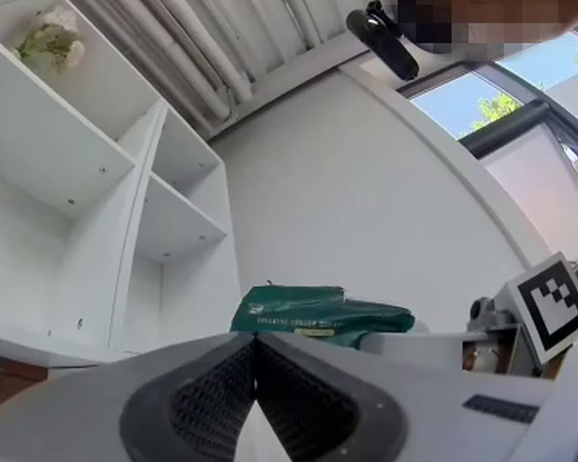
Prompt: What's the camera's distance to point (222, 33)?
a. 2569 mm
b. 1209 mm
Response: b.

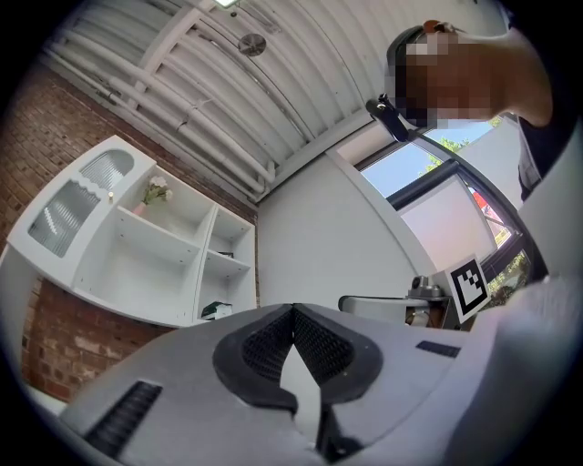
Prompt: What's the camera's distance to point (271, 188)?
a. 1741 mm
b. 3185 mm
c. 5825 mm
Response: a.

